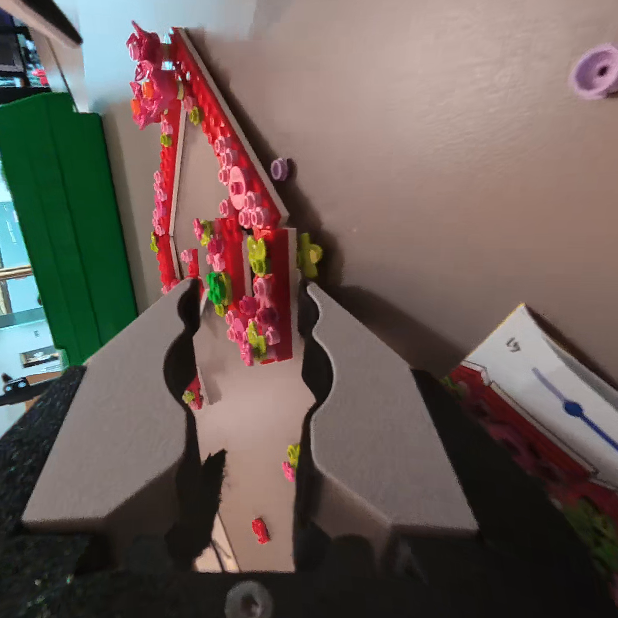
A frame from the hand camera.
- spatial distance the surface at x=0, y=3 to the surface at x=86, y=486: 17.1 cm
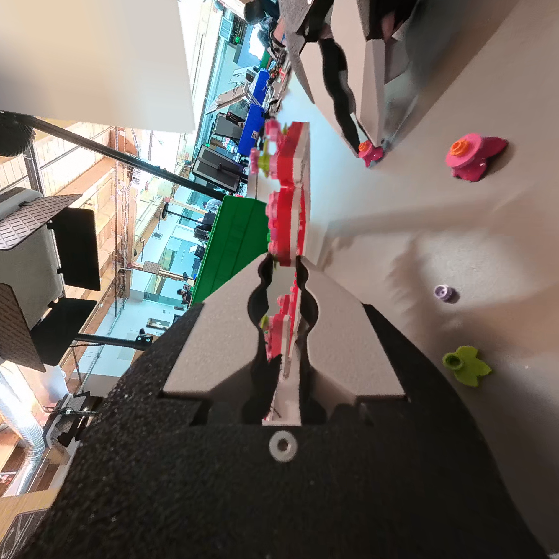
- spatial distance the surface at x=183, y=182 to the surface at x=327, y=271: 141.7 cm
